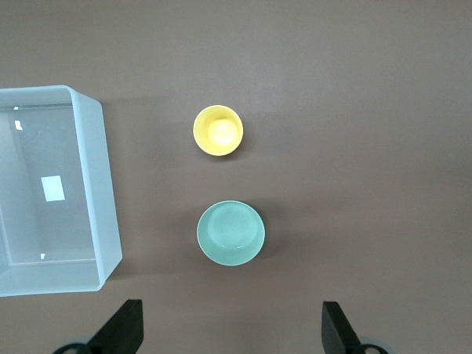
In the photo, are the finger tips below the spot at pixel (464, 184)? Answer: yes
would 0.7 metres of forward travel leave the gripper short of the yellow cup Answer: no
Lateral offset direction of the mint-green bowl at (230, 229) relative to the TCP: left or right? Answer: left
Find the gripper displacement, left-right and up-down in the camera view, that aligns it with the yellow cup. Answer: 0.053 metres to the left, 0.136 metres up
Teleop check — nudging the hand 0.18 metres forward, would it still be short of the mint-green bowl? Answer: yes
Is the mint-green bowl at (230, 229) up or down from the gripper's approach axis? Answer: down
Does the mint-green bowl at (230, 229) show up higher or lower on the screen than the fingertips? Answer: higher
